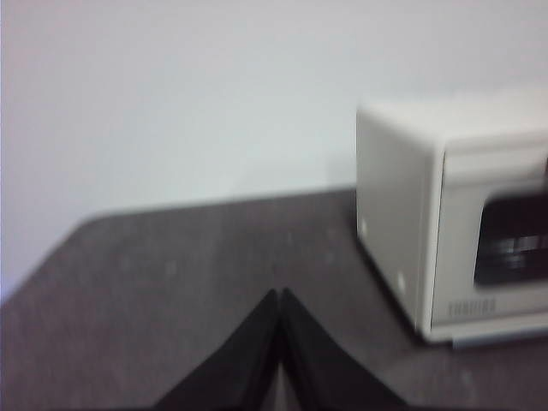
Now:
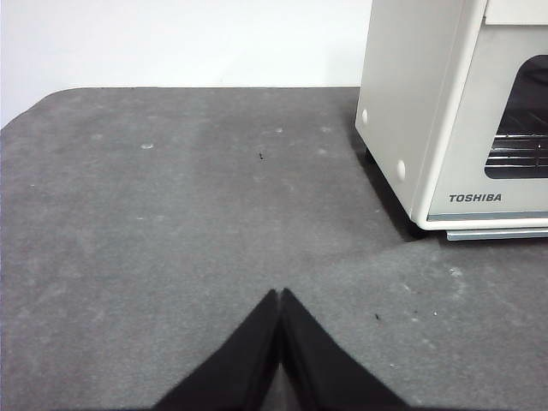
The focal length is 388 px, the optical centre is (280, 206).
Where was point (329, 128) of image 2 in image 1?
[334, 231]
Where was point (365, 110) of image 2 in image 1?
[364, 222]
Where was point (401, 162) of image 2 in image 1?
[400, 276]
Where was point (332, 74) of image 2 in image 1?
[331, 177]
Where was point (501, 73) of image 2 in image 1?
[468, 207]
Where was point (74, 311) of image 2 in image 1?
out of view
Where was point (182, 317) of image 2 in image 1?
out of view
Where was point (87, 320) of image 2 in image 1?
out of view
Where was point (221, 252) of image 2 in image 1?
hidden
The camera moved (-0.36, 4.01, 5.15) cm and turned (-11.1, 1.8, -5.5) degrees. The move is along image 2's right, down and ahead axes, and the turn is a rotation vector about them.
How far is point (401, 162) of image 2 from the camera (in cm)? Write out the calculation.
Match in image 1: (400, 276)
Lens distortion: small
Corrected for the turn = (400, 276) rotated by (11.1, -1.8, 5.5) degrees = (381, 210)
Disparity in y = 210 - 162 = 48 px
Pixels from centre = 210 - 206 = 4 px
Depth = (focal length * move down - pixels from centre * move ahead) / disparity = (388 * 4.01 - 4 * 5.15) / 48 = (1555.88 - 20.6) / 48 = 1535.28 / 48 = 32.0 cm
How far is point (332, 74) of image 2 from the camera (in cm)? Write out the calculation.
Match in image 1: (331, 177)
Lens distortion: small
Corrected for the turn = (331, 177) rotated by (11.1, -1.8, 5.5) degrees = (326, 104)
Disparity in y = 104 - 74 = 30 px
Pixels from centre = 104 - 206 = -102 px
Depth = (focal length * move down - pixels from centre * move ahead) / disparity = (388 * 4.01 - (-102) * 5.15) / 30 = (1555.88 - (-525.3)) / 30 = 2081.18 / 30 = 69.4 cm
